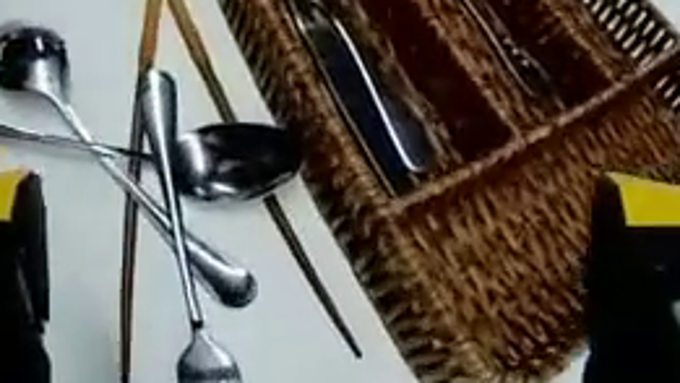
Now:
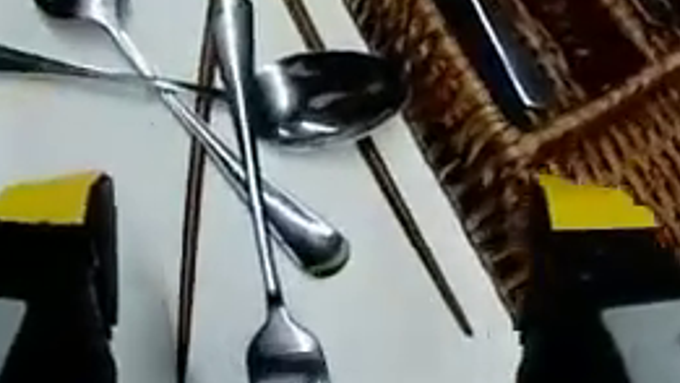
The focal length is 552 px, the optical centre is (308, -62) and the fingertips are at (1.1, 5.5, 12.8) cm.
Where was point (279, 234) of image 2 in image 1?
[200, 274]
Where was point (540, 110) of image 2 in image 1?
[421, 173]
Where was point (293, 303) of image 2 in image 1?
[213, 328]
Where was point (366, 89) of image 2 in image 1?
[260, 159]
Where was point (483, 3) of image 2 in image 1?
[374, 80]
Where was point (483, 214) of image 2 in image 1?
[365, 260]
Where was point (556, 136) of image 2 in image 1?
[423, 199]
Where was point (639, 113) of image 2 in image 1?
[514, 174]
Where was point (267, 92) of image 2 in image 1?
[186, 157]
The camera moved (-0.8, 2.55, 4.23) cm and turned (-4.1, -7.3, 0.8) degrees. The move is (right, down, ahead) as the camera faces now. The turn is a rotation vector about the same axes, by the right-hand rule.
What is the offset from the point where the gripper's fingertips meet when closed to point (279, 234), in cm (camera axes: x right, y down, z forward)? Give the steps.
Match in image 1: (200, 274)
Lens distortion: too large to triangulate
Depth by eye ≈ 17.8 cm
Right of the camera ≈ -1.1 cm
Down from the camera ≈ 10.7 cm
Offset = (right, down, depth) − fingertips = (-1.1, 10.7, 17.8) − (1.1, 5.5, 12.8) = (-2.2, 5.2, 5.0) cm
If I closed now, would that point be between the fingertips? no
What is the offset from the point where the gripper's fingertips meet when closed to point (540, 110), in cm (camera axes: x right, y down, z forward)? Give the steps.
Match in image 1: (421, 173)
Lens distortion: too large to triangulate
Depth by eye ≈ 21.3 cm
Right of the camera ≈ 9.9 cm
Down from the camera ≈ 7.4 cm
Offset = (right, down, depth) − fingertips = (9.9, 7.4, 21.3) − (1.1, 5.5, 12.8) = (8.8, 1.9, 8.5) cm
If I closed now, would that point be between the fingertips? no
